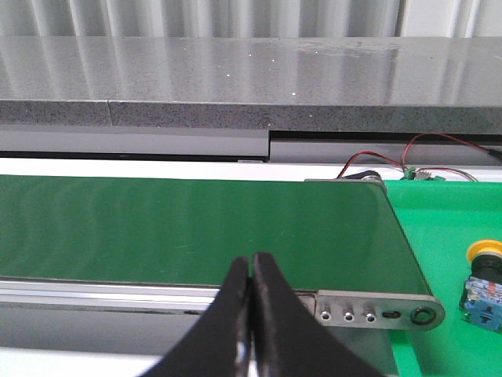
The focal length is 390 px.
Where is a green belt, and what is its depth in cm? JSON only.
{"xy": [196, 228], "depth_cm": 31.9}
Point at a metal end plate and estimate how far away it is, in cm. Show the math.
Pixel: (376, 310)
Edges: (314, 307), (445, 314)
Span in the image = √((445 − 314)² + (314 − 307)²) = 131 px
Actual span ≈ 8.3 cm
Distance = focal length × actual span / span in the image = 390 × 8.3 / 131 = 24.7 cm
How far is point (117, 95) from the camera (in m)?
0.565
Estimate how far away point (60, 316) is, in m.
0.278
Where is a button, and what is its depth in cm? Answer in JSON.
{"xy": [483, 284], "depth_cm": 31.1}
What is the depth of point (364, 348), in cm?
26.9
